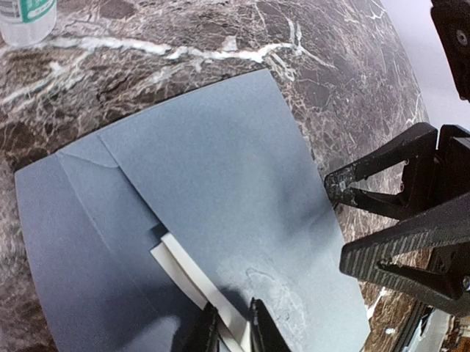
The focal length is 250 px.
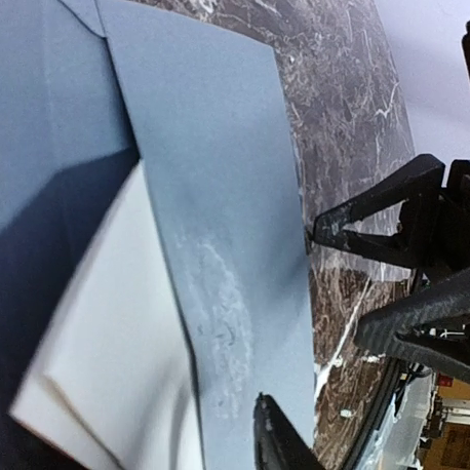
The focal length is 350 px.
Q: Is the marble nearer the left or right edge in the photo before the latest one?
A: left
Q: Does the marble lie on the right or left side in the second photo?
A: right
